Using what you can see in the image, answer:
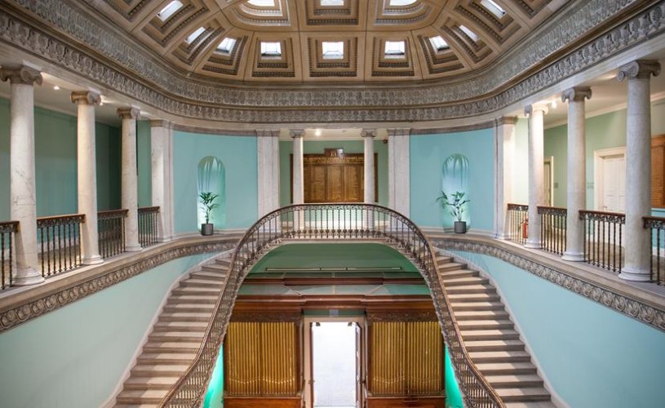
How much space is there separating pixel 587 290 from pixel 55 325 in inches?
339

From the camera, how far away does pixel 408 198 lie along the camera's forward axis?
42.5ft

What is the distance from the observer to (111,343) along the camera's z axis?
7969 millimetres

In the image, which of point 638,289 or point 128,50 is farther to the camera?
point 128,50

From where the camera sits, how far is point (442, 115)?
12625 millimetres

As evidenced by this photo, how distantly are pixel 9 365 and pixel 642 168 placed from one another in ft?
30.4

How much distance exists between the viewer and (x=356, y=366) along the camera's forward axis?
12.1 meters

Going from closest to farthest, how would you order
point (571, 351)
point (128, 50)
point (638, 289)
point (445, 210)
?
point (638, 289) < point (571, 351) < point (128, 50) < point (445, 210)

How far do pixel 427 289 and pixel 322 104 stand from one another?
648 centimetres

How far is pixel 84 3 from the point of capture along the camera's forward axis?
23.6 feet

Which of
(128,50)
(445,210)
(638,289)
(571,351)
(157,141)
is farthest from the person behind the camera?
(445,210)

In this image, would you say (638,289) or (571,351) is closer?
(638,289)

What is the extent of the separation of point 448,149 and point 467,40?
319cm

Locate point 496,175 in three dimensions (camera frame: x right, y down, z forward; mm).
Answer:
(4499, -795, 11195)

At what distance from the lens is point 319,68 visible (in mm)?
12695

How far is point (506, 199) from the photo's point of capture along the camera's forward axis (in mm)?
10906

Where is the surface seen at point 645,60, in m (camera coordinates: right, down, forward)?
(4.52, -2.07, 5.90)

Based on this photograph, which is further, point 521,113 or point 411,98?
point 411,98

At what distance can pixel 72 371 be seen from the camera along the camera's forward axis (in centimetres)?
680

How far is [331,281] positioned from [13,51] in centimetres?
901

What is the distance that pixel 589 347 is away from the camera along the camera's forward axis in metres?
6.81

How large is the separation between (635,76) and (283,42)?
29.3ft

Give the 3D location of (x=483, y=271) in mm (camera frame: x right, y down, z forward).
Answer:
(4089, 1823, 11055)
